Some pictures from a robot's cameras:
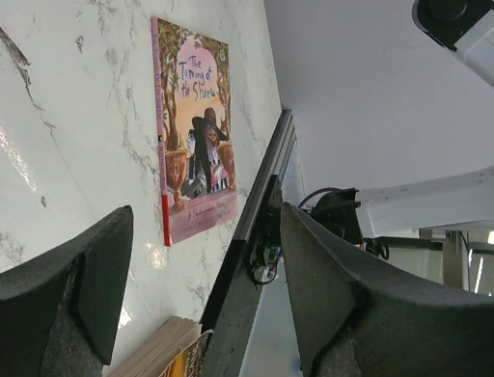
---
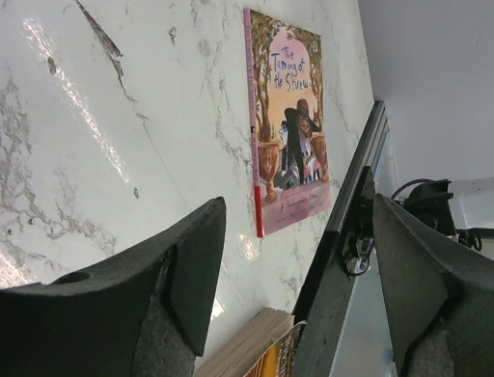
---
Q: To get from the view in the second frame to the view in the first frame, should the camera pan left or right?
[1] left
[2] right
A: 2
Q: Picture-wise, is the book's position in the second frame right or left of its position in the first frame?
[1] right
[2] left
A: 1
